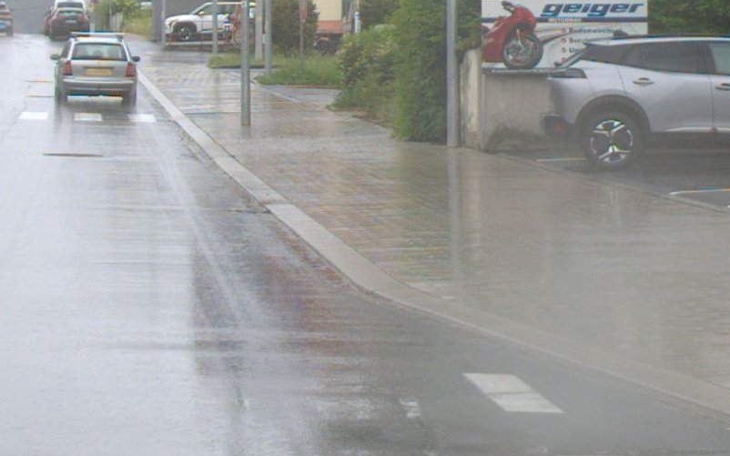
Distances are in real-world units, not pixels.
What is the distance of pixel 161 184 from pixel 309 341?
13.8m

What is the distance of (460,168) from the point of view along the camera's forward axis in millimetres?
44238

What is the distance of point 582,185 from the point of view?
4140 centimetres

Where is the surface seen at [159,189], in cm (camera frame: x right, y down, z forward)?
(-434, -79, 6589)

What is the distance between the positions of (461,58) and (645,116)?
8.98 m

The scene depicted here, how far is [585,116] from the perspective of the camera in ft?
117

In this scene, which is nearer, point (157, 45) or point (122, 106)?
point (157, 45)

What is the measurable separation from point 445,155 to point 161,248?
365 inches

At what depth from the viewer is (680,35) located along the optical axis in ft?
118

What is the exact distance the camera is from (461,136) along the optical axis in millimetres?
44448

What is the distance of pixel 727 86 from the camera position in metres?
35.5

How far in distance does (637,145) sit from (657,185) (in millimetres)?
527

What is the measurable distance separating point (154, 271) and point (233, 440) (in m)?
3.13

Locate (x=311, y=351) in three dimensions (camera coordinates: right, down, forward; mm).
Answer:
(-907, 2091, 53115)

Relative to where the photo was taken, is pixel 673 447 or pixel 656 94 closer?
pixel 673 447

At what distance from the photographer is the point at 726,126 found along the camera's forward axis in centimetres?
3558

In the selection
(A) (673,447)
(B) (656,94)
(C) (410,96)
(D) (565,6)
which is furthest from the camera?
(C) (410,96)

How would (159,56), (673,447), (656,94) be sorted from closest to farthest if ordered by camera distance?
(673,447), (656,94), (159,56)

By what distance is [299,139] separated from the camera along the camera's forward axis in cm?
5315

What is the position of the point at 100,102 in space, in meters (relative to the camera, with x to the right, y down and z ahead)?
(-5.58, -2.64, 65.67)

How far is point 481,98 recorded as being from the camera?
42.5 meters

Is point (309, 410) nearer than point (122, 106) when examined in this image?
Yes

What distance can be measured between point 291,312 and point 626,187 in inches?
721
